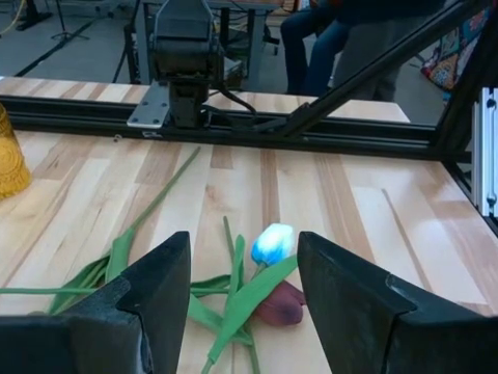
sideways alignment to the leaf at (200,313):
2.1 cm left
finger alignment to the dark red tulip:
3.9 cm right and 11.8 cm down
EE vertical move in image to aim at the leaf at (200,313):
down
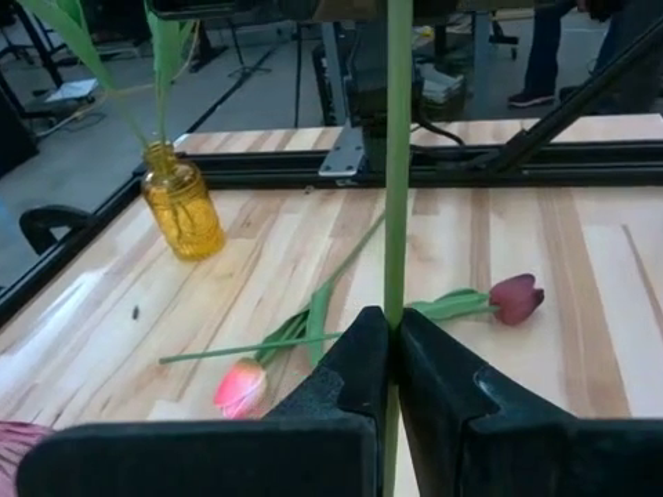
sideways alignment to the dark red tulip at (515,296):
12.3 cm right
finger alignment to the pink tulip at (239,392):
9.2 cm left and 15.3 cm down
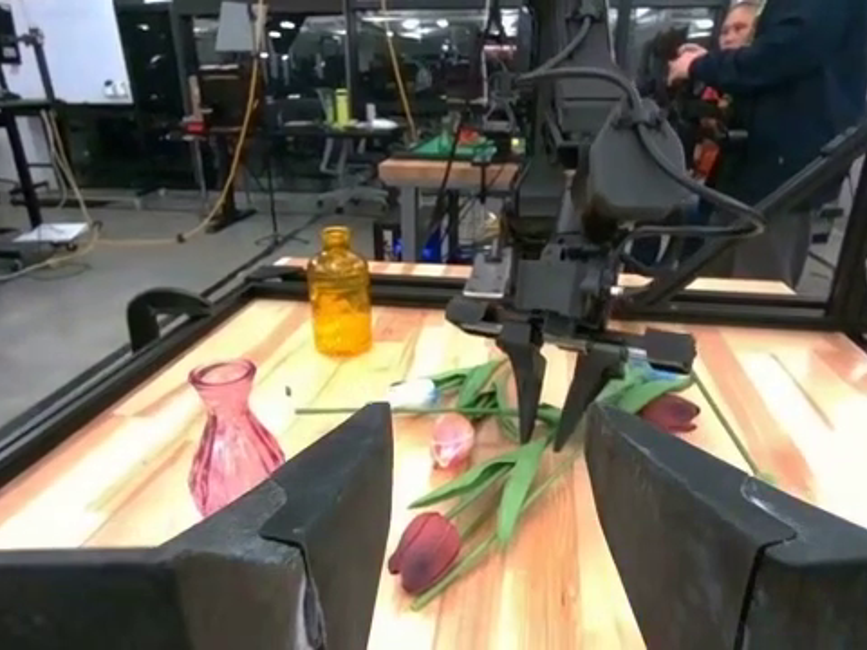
sideways alignment to the leaf at (524,472):
5.0 cm right
finger alignment to the dark red tulip at (427,549):
1.6 cm left and 17.3 cm down
